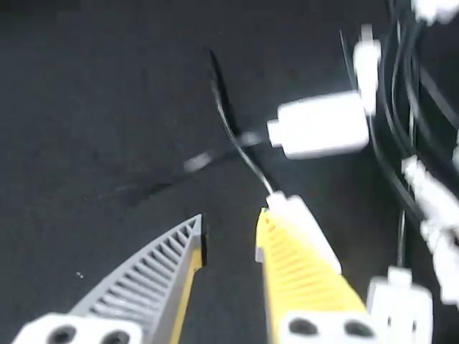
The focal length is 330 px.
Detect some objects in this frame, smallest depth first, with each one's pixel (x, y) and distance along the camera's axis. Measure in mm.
white plastic adapter: [401, 310]; 171 mm
white plastic adapter: [336, 123]; 182 mm
white cable connector: [455, 155]; 184 mm
black cable: [414, 212]; 186 mm
black cable: [401, 228]; 187 mm
black cable: [433, 144]; 188 mm
black cable: [401, 139]; 192 mm
black cable: [428, 83]; 192 mm
white cable connector: [367, 51]; 201 mm
black cable: [218, 88]; 221 mm
black cable: [140, 186]; 227 mm

